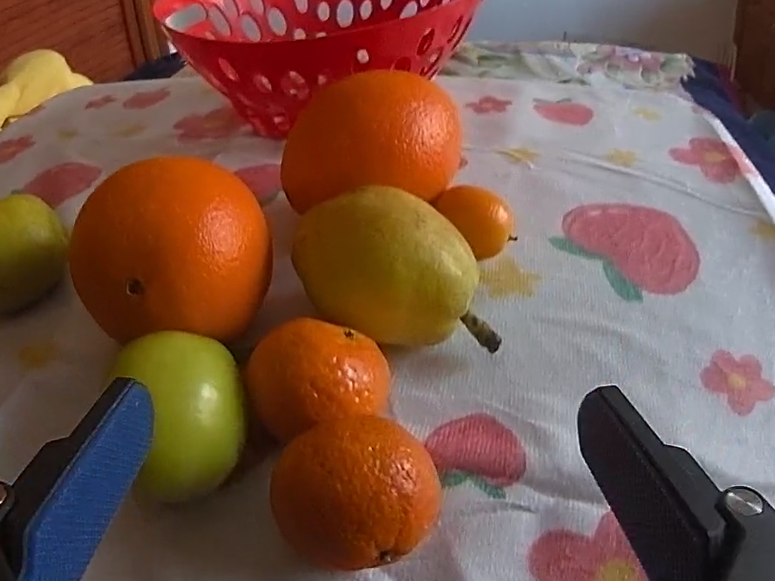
Counting pixel rows from the top of the image, which of the green apple or the yellow plush toy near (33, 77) has the lower row index?
the yellow plush toy

For a vector drawn from the yellow plush toy to the pear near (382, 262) in image coordinates, does its horizontal component point right or left?
right

With pixel rows counted downward from the top edge, which has the larger row number, the yellow plush toy or the green apple?
the green apple

Between the green apple and the image centre, which has the smaller pixel x-coordinate, the centre or the object?
the object

To grab the green apple, should the gripper move toward the right or left side of the image?
left

Cropping steadily from the right border, which object starts losing pixels first: the yellow plush toy or the pear?
the pear

